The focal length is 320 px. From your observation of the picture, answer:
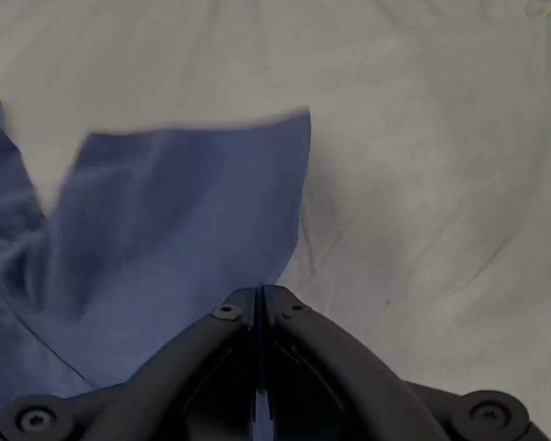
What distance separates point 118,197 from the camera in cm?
19.0

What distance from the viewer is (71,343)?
159 mm

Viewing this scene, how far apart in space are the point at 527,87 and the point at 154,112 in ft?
1.18

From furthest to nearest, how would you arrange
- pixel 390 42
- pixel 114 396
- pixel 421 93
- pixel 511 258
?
pixel 390 42 > pixel 421 93 > pixel 511 258 > pixel 114 396

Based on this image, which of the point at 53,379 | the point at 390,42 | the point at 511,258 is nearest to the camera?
the point at 53,379

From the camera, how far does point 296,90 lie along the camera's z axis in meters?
0.24

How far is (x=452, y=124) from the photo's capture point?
0.22 metres

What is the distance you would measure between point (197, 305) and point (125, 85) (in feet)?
0.69

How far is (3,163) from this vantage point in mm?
209

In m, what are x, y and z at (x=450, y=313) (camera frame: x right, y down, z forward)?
(0.104, 0.061, 0.170)

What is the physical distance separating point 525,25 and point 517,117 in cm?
20.9

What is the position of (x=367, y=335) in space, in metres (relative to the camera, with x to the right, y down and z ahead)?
(0.051, 0.066, 0.170)

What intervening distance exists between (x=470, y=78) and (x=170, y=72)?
28.5cm

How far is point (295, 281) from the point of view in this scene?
0.601ft

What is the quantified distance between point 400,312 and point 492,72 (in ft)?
0.83

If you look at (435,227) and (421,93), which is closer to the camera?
(435,227)

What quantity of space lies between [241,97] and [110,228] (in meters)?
0.14

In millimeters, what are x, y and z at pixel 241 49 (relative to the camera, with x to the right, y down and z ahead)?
(-32, -161, 267)

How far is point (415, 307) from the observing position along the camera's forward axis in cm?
17.4

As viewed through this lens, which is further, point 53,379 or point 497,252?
point 497,252

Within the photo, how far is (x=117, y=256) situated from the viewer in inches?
7.07

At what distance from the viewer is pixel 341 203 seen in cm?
20.1
